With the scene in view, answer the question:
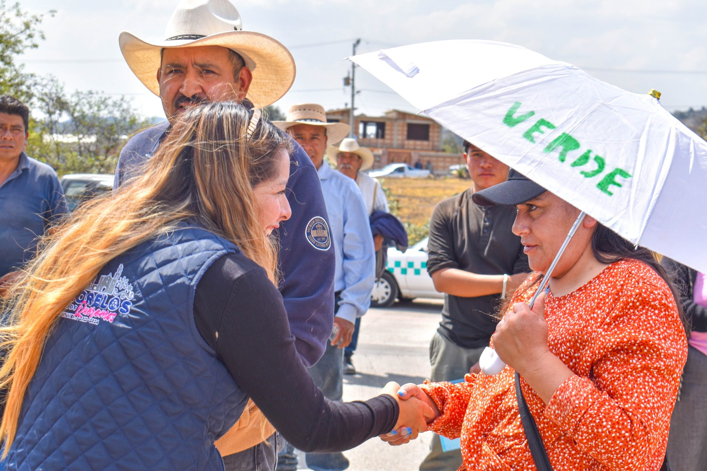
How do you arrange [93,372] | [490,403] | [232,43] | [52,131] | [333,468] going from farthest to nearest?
[52,131]
[333,468]
[232,43]
[490,403]
[93,372]

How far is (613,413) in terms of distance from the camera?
5.41ft

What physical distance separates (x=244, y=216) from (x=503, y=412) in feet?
3.57

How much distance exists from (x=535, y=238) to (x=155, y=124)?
1568mm

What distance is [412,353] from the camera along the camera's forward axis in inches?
297

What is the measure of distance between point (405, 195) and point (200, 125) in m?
30.1

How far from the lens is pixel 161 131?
7.99 feet

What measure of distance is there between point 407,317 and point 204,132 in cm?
834

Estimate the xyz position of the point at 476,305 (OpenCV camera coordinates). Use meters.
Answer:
(0.72, 0.41, 3.60)

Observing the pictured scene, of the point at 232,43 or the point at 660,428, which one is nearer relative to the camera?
the point at 660,428

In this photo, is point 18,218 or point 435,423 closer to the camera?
point 435,423

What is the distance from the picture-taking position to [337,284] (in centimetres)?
432

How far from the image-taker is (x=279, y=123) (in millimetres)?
5398

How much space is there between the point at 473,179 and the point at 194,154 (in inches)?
102

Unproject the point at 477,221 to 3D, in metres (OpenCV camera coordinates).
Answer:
(0.75, -0.08, 3.69)

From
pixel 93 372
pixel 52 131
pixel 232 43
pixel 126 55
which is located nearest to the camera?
pixel 93 372

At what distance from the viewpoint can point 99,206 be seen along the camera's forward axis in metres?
1.62

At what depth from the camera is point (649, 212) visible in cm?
167

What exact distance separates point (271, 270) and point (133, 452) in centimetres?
62

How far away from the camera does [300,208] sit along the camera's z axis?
7.42 ft

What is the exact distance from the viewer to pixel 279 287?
84.4 inches

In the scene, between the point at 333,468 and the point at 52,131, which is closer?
the point at 333,468

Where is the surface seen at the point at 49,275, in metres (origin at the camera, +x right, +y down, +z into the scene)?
(-0.77, 0.10, 1.55)
